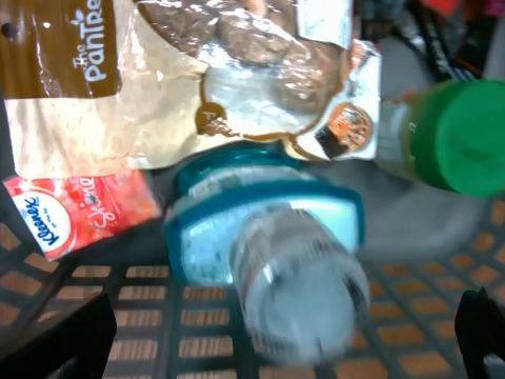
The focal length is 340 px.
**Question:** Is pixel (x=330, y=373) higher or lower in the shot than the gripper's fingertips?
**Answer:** lower

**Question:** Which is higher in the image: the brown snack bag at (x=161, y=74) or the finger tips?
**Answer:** the brown snack bag at (x=161, y=74)

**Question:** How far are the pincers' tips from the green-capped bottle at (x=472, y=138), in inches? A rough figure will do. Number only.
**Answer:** 6

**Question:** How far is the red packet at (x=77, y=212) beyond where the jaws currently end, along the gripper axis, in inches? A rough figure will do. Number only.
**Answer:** 4

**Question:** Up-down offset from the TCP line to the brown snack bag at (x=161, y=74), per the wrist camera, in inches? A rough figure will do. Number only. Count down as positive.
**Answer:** -2

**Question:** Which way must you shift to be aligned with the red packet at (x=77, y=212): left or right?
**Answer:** left

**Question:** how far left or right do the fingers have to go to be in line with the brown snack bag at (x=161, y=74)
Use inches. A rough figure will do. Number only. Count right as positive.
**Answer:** -3

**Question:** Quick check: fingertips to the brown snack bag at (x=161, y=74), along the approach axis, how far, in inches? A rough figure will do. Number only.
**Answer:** 5

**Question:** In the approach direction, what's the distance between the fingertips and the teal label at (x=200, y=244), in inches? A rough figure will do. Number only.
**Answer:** 1

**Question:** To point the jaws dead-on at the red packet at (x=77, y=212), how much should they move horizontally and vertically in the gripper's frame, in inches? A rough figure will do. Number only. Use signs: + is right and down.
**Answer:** (-5, 1)

